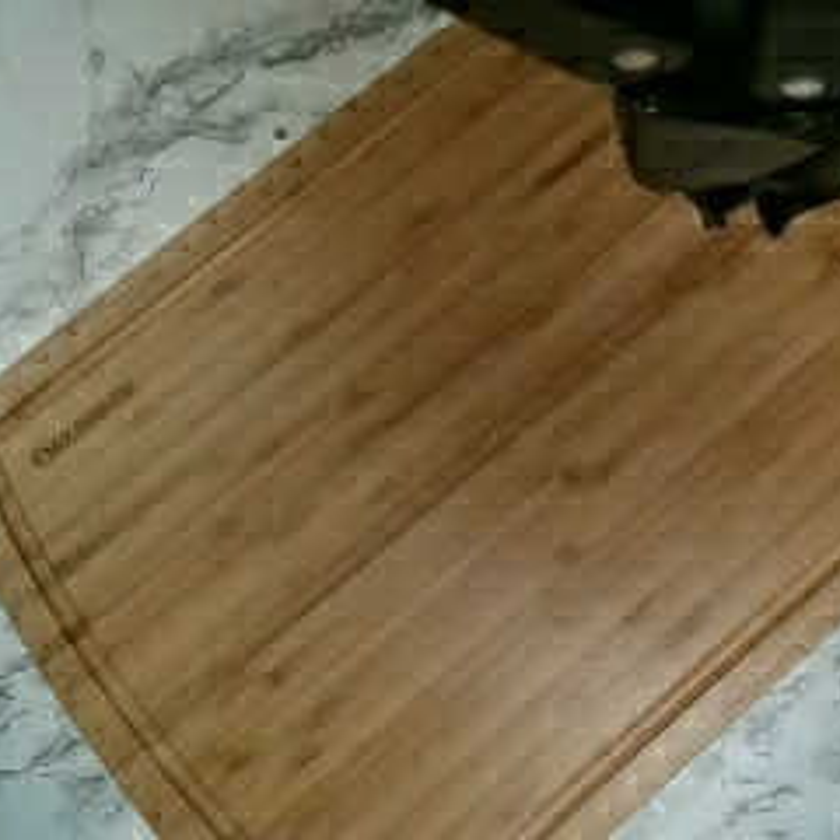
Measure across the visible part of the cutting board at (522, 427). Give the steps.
Real size ≈ 29.3 cm
Edge pixels: (297, 145), (744, 706)
Size in pixels = sqrt((744 - 297)^2 + (706 - 145)^2) = 717 px
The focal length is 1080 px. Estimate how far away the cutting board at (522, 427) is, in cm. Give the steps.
Distance = focal length * real size / size in pixels = 1080 * 29.3 / 717 = 44.1 cm
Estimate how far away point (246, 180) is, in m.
0.469
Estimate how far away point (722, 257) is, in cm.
44.0
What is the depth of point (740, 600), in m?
0.413
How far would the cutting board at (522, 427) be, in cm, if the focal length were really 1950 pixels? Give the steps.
Distance = focal length * real size / size in pixels = 1950 * 29.3 / 717 = 79.7 cm
